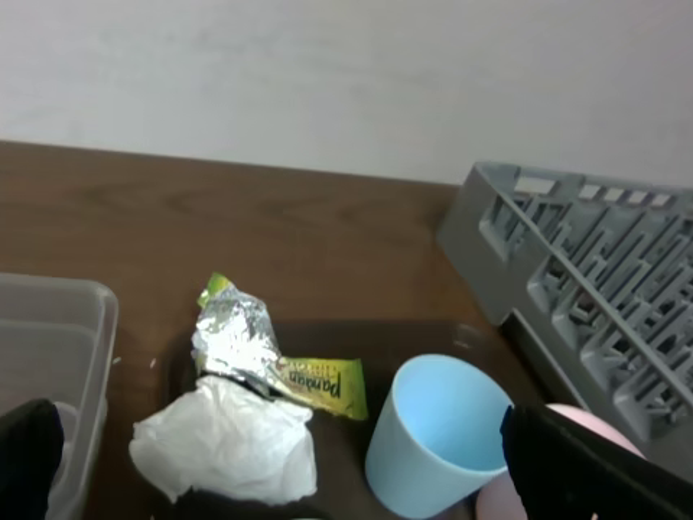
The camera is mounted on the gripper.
### With pixel columns counted from the left edge, is the centre column minus the napkin at (227, 439)'s column negative or positive?
positive

### After a vertical cut through the gripper's center, which piece, right or left, should I keep to hold on to the blue cup at (435, 425)?
right

